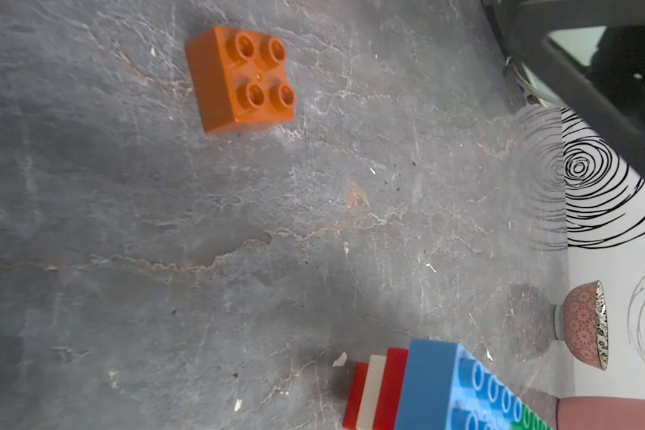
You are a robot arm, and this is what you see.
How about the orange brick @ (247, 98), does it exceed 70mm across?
nope

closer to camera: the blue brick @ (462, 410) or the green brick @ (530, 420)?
blue brick

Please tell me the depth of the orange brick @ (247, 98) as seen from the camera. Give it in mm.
145

